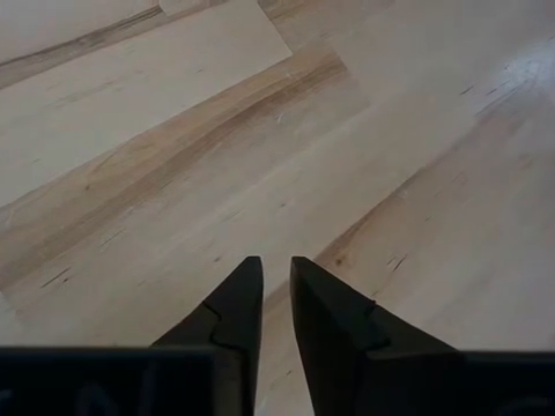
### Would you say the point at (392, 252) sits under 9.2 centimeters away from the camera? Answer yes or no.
no

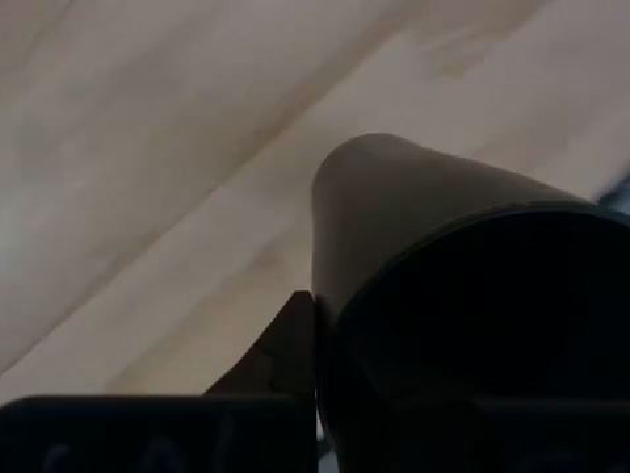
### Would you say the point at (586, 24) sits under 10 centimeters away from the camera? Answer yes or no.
no

